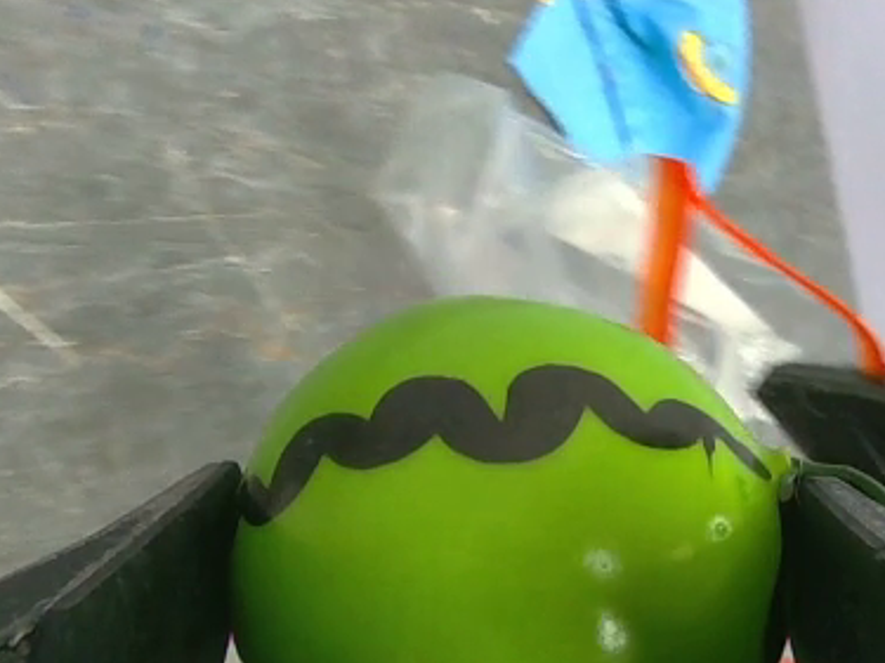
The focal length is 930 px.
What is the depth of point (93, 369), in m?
0.304
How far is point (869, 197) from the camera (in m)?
0.857
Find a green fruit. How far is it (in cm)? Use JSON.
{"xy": [508, 574], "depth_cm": 10.3}
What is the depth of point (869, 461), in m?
0.284
